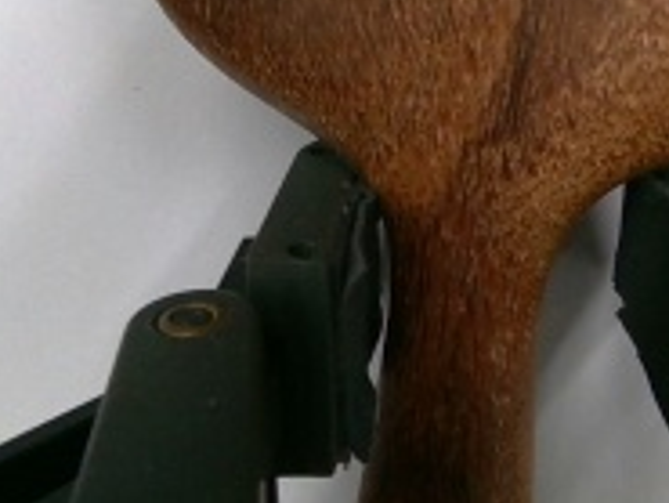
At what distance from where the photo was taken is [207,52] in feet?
0.26

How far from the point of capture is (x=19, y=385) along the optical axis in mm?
122

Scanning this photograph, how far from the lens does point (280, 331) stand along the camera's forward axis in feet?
0.24

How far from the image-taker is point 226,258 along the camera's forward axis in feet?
0.38

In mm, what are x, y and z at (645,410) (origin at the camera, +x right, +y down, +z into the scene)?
(45, 23, 111)

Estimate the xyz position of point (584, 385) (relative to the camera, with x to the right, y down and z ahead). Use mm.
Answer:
(36, 19, 111)

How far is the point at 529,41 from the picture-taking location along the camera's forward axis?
67 mm

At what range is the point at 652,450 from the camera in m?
0.11

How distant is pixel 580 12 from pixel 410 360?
0.126ft

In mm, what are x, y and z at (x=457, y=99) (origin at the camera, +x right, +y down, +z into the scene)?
(11, -14, 71)

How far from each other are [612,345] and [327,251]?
0.190ft

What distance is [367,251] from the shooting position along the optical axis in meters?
0.08

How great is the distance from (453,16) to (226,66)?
0.02 metres

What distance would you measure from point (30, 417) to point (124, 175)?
0.124 feet

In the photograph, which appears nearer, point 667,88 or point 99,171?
point 667,88

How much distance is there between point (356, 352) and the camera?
0.256 ft

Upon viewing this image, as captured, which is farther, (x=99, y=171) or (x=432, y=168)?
(x=99, y=171)

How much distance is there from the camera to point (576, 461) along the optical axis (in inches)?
4.44

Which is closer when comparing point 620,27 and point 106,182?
point 620,27

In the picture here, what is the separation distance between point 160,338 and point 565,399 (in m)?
0.07
